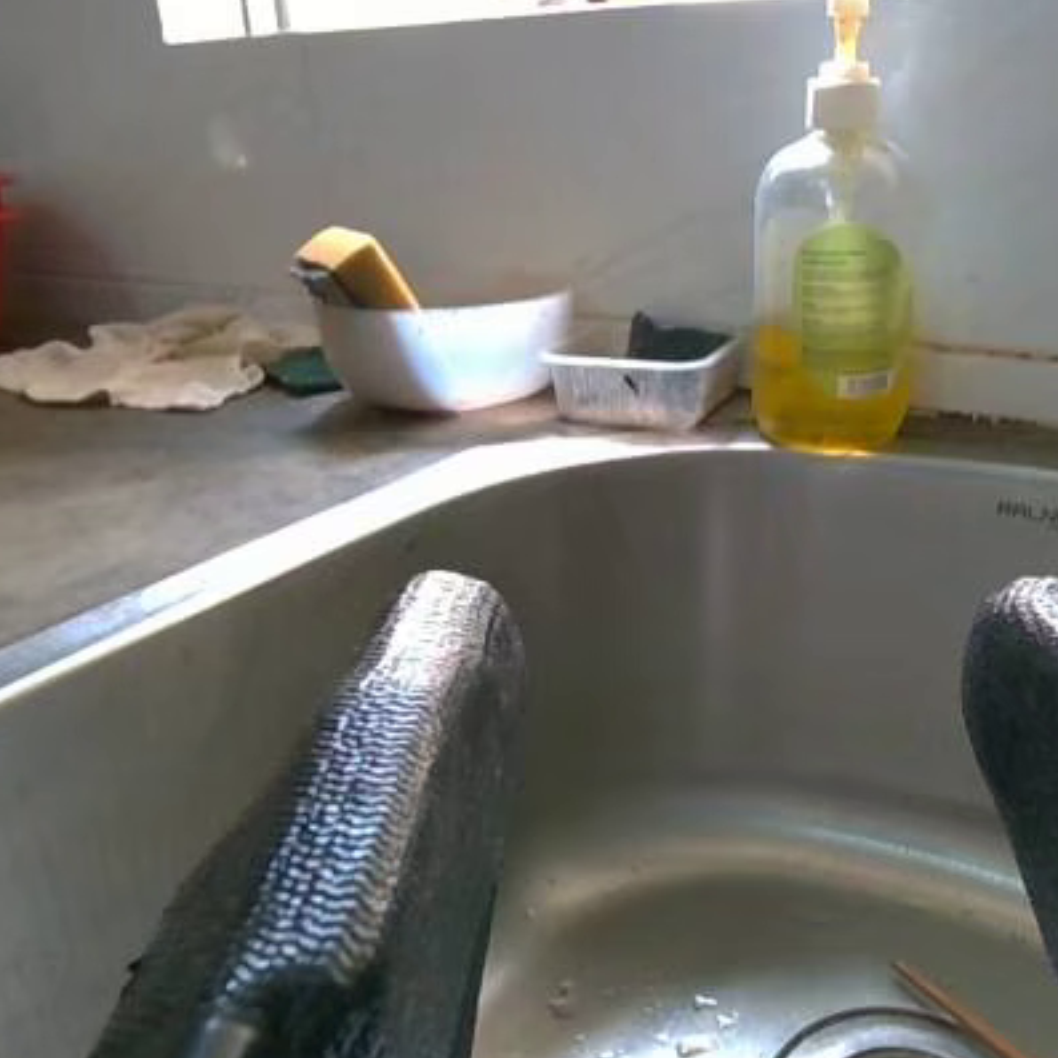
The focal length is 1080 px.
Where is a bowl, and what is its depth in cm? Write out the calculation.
Pixel: (425, 358)
Opposite edges: (328, 361), (544, 349)
Span in pixels = sqrt((544 - 328)^2 + (361 - 349)^2) = 216 px
Actual span: about 10.6 cm
Distance = focal length * actual span / span in pixels = 1080 * 10.6 / 216 = 53.0 cm
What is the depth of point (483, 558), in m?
0.43
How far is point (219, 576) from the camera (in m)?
0.35
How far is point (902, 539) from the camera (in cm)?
45.6
